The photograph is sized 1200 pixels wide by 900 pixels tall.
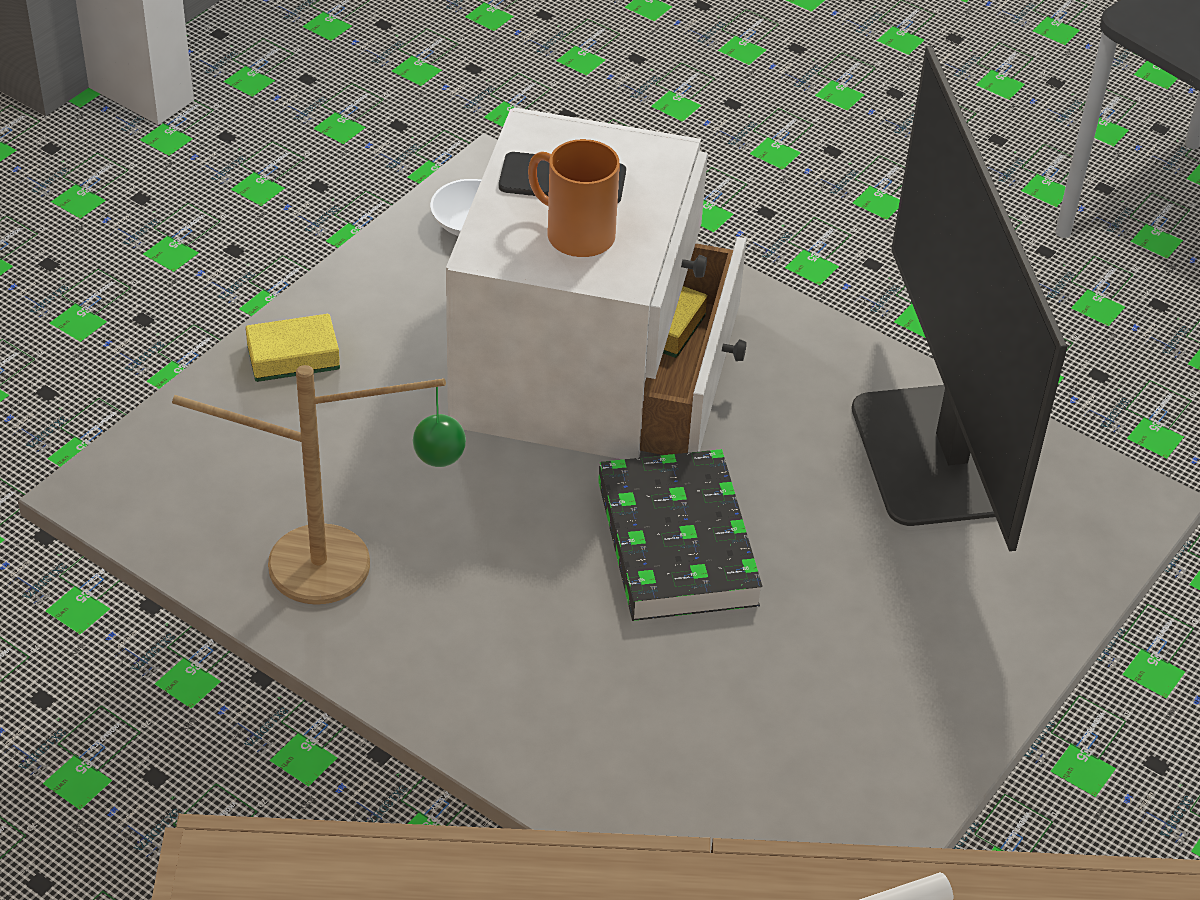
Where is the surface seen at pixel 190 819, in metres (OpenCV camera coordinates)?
(-0.321, 0.290, 1.823)

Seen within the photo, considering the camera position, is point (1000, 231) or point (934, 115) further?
point (934, 115)

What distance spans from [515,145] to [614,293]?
0.938ft

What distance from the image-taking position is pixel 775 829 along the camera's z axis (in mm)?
2446

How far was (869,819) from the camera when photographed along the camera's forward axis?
2.460m

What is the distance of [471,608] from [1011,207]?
73.20 inches

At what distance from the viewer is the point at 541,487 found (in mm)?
2773

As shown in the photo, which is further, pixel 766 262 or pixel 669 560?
pixel 766 262

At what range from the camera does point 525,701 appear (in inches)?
100.42

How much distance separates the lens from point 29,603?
3.442 metres

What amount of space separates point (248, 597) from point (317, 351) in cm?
37.3

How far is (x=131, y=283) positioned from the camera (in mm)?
3932

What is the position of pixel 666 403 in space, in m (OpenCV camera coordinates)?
(0.078, -0.055, 2.744)

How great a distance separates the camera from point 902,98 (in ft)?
14.320

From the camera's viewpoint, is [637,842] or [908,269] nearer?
[637,842]

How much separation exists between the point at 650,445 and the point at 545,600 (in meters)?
0.262

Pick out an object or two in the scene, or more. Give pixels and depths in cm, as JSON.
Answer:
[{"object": "monitor", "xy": [967, 337], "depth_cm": 265.1}, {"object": "mug", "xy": [580, 196], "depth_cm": 261.0}]

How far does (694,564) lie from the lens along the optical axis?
8.698 ft
